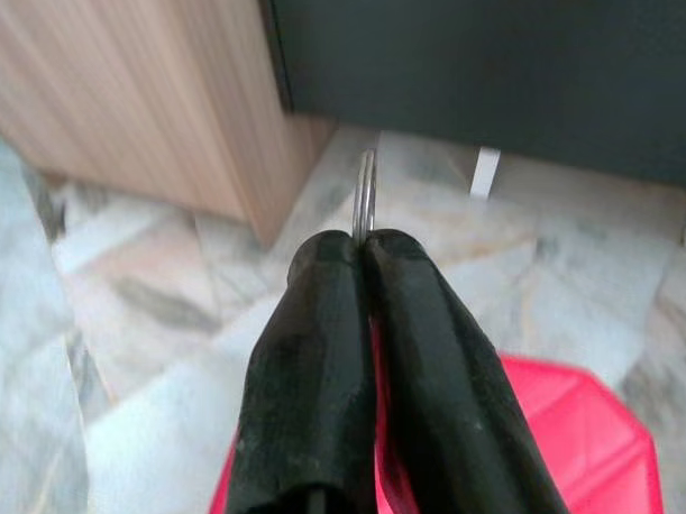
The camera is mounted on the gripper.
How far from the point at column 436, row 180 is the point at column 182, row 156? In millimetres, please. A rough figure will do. About 523 millimeters.
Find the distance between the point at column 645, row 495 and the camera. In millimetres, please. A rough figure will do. Somewhere near 267 millimeters.
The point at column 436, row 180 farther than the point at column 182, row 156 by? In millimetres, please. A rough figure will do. My estimate is 245 millimeters.
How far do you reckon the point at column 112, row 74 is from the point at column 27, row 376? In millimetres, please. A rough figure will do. Best guess: 560 millimeters.
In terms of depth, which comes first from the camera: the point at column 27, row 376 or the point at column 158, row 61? Looks like the point at column 158, row 61.
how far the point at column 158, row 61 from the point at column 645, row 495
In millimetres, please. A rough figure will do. roughly 635 millimeters
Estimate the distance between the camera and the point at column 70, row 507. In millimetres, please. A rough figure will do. 690 millimeters.
